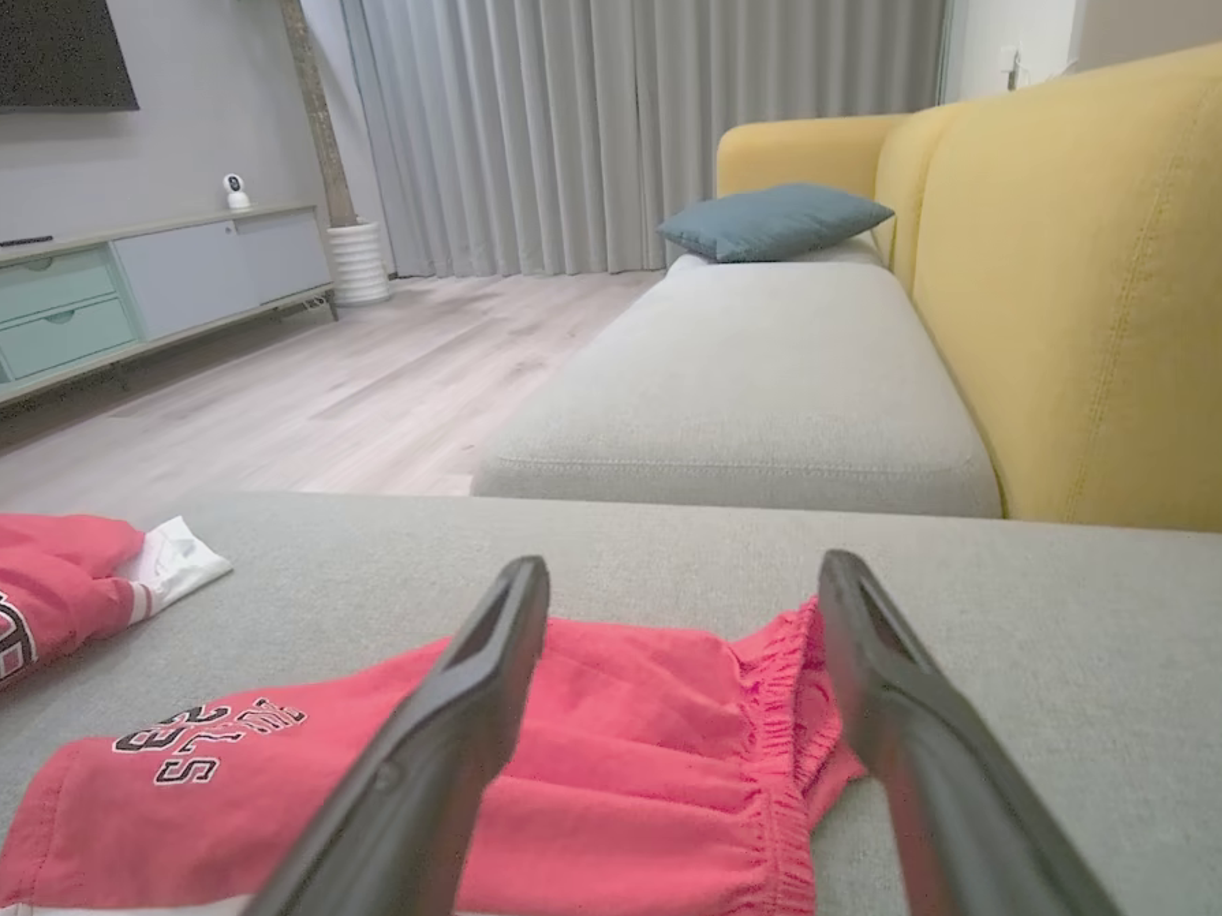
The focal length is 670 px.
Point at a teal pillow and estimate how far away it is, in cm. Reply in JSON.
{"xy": [761, 225], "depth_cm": 162.7}
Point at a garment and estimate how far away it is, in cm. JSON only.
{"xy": [681, 769], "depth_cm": 22.4}
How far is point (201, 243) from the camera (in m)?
2.328
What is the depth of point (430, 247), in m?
3.950
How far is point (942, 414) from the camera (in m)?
0.723
